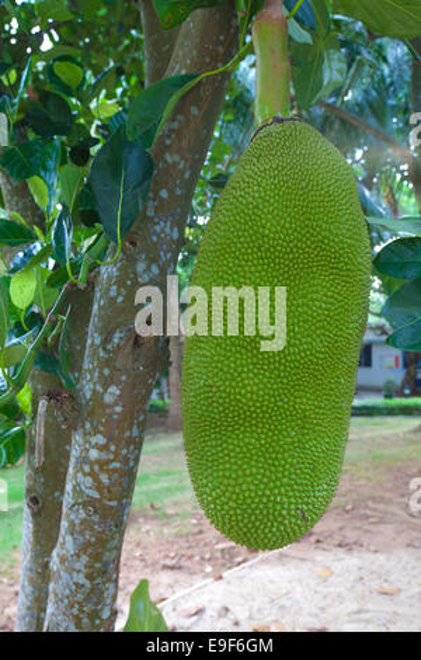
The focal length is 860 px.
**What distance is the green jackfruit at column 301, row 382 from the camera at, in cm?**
Approximately 94.5 cm.

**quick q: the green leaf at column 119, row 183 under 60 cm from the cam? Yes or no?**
No.

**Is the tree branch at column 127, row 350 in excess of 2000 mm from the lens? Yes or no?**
No.

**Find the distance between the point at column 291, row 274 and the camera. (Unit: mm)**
Approximately 949 mm.

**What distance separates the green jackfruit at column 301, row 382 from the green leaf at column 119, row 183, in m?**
Approximately 0.290 m.

